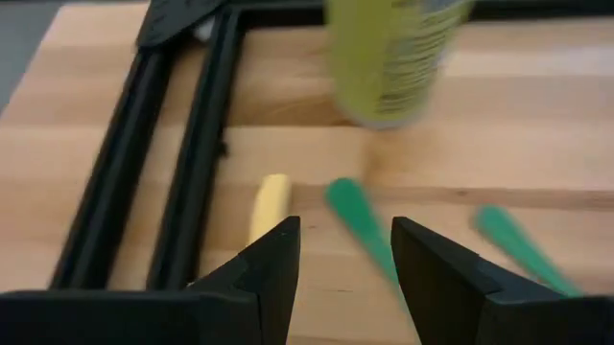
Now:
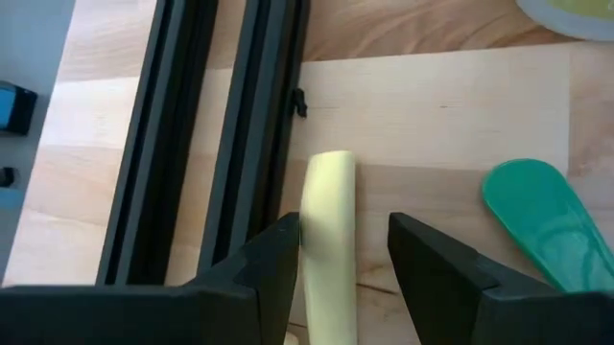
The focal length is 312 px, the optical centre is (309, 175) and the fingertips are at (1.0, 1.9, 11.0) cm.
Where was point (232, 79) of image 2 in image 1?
[186, 127]
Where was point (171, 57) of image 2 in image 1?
[137, 114]
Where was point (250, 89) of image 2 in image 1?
[196, 138]
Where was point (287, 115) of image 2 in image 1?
[216, 157]
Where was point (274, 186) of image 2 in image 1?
[208, 200]
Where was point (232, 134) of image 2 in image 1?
[183, 165]
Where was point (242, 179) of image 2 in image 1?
[189, 193]
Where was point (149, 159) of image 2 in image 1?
[113, 181]
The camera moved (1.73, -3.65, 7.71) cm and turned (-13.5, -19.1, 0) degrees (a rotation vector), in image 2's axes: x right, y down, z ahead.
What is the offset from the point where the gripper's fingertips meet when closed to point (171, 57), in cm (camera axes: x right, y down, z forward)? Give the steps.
In image 1: (137, 114)
Lens distortion: small
Corrected for the turn = (137, 114) rotated by (13.5, 19.1, 0) degrees = (248, 44)
Disparity in x = 248 − 171 = 77 px
Pixels from centre = 248 − 309 = -61 px
Depth = (focal length × move right − pixels from centre × move ahead) ÷ disparity = (312 × 1.73 − (-61) × 7.71) ÷ 77 = (539.76 − (-470.31)) ÷ 77 = 1010.07 ÷ 77 = 13.1 cm
Right of the camera = (x − centre x) × depth ÷ focal length = (171 − 309) × 13.1 ÷ 312 = -5.8 cm
Down from the camera = (y − centre y) × depth ÷ focal length = (57 − 175) × 13.1 ÷ 312 = -5.0 cm
Offset = (right, down, depth) − fingertips = (-5.8, -5.0, 13.1) − (1.0, 1.9, 11.0) = (-6.8, -6.9, 2.1) cm
Between the fingers? no
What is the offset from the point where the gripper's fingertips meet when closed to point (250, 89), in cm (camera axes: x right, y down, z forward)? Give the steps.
In image 1: (196, 138)
Lens distortion: small
Corrected for the turn = (196, 138) rotated by (13.5, 19.1, 0) degrees = (302, 64)
Disparity in x = 302 − 250 = 52 px
Pixels from centre = 302 − 309 = -7 px
Depth = (focal length × move right − pixels from centre × move ahead) ÷ disparity = (312 × 1.73 − (-7) × 7.71) ÷ 52 = (539.76 − (-53.97)) ÷ 52 = 593.73 ÷ 52 = 11.4 cm
Right of the camera = (x − centre x) × depth ÷ focal length = (250 − 309) × 11.4 ÷ 312 = -2.2 cm
Down from the camera = (y − centre y) × depth ÷ focal length = (89 − 175) × 11.4 ÷ 312 = -3.1 cm
Offset = (right, down, depth) − fingertips = (-2.2, -3.1, 11.4) − (1.0, 1.9, 11.0) = (-3.2, -5.0, 0.4) cm
Between the fingers? no
